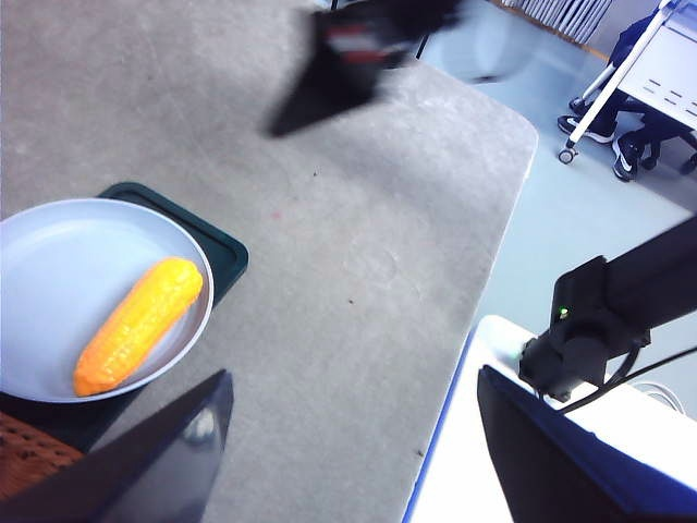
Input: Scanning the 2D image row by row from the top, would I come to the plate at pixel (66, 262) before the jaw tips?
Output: yes
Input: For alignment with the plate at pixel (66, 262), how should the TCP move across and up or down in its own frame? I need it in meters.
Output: 0.27 left / 0.09 down
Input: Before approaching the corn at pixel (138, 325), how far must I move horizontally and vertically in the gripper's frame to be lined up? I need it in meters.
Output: 0.18 left / 0.12 down
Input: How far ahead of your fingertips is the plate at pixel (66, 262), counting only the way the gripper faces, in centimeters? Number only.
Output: 32
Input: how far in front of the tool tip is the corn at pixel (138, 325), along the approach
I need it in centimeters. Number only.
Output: 25
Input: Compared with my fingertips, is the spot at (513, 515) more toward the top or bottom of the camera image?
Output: bottom
